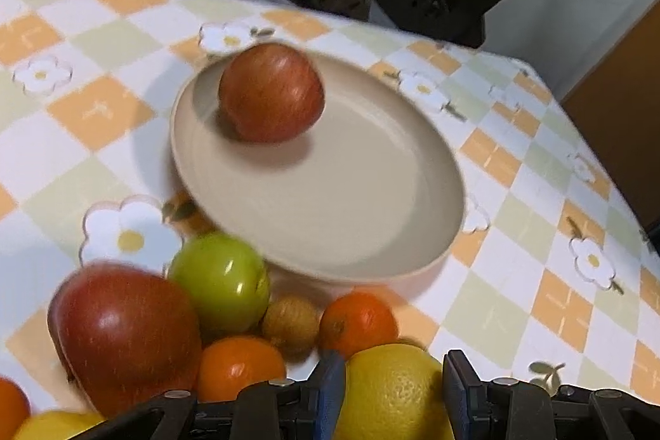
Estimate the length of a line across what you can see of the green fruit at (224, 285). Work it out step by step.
Physical size: about 4.7 cm
Opposite edges: (196, 236), (250, 330)
Apparent size = sqrt((250 - 196)^2 + (330 - 236)^2) = 108 px
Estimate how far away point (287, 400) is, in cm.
10.7
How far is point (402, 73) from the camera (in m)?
0.426
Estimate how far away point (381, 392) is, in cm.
15.8
